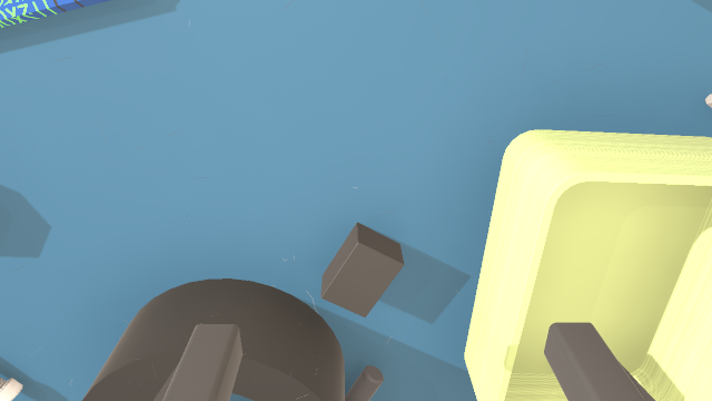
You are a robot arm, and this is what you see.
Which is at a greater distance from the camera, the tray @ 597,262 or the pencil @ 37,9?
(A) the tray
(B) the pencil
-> A
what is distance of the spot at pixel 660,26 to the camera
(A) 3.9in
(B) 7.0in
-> B
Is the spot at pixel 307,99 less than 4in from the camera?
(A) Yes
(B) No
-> B
